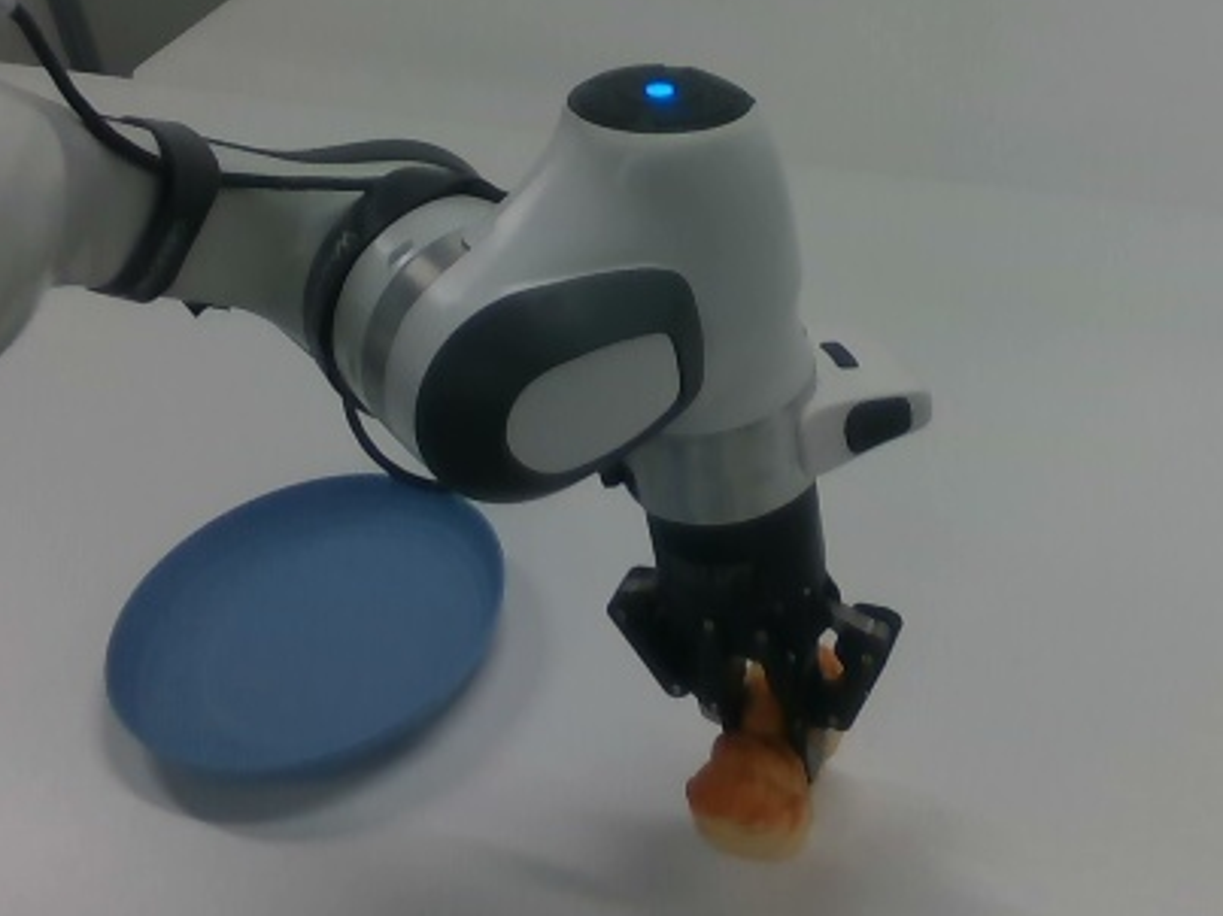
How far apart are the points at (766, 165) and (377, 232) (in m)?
0.15
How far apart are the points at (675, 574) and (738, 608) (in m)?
0.03
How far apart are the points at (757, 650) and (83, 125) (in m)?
0.37
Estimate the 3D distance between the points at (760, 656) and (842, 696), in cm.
4.0
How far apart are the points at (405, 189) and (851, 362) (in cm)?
19.8
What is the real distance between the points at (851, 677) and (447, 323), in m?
0.28
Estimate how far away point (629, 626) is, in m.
0.84
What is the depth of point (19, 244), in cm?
52.4
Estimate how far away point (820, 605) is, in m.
0.79
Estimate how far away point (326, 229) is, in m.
0.70
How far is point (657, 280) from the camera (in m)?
0.66
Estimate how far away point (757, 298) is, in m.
0.69
